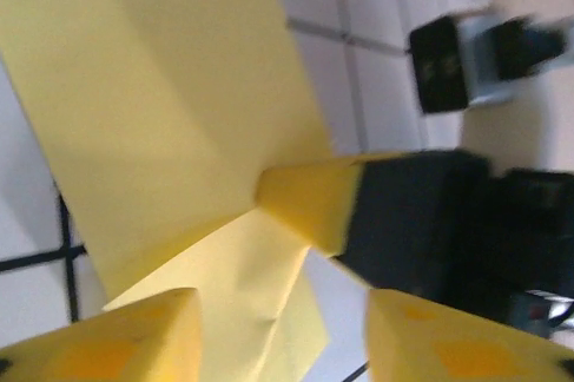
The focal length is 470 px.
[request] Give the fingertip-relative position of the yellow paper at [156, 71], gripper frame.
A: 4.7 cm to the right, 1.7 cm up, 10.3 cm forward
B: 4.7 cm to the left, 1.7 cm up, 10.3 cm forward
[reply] B
